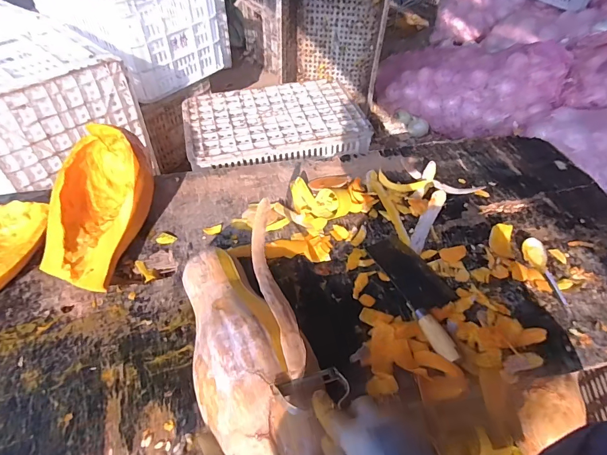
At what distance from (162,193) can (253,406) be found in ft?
1.97

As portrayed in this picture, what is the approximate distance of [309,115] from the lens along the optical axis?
3.589ft

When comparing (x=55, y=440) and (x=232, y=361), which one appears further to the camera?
(x=55, y=440)

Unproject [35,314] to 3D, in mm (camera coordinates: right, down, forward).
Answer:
(-457, 150, 627)

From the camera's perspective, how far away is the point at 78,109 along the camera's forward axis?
86.1 centimetres

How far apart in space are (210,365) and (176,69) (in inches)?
41.01

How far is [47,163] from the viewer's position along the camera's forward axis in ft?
2.83

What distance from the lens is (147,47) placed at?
42.16 inches

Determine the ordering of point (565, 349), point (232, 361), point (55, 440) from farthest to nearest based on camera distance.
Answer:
point (565, 349) > point (55, 440) > point (232, 361)

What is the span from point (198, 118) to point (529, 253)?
3.004 feet

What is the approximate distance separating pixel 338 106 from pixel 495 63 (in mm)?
723

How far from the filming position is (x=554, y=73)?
1.30 meters

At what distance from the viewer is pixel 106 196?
0.78 metres

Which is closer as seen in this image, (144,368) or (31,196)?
(144,368)

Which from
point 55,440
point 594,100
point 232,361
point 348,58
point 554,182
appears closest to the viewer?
point 232,361

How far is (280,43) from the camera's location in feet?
4.45

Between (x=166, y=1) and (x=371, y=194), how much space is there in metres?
0.82

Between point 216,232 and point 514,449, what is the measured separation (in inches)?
29.17

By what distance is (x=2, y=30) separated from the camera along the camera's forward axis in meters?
0.91

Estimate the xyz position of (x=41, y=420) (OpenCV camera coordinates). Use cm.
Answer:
(-36.8, 27.1, 51.4)

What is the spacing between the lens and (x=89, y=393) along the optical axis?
541 millimetres

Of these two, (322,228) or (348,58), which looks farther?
(348,58)

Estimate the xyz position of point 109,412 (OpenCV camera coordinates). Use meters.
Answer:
(-0.277, 0.265, 0.524)
